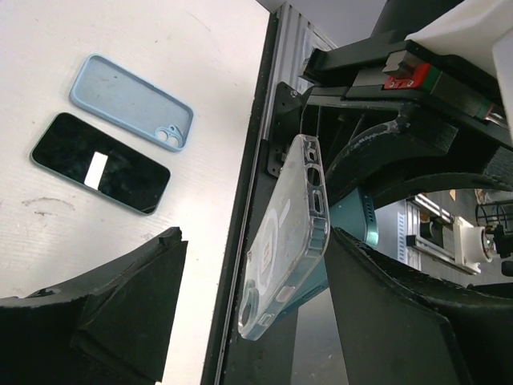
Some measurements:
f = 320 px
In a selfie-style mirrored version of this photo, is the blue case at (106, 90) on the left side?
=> no
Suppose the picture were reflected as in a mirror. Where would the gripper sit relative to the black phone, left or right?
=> left
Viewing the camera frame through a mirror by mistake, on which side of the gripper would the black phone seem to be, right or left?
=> right
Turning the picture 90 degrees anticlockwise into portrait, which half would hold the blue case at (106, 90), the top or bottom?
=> bottom
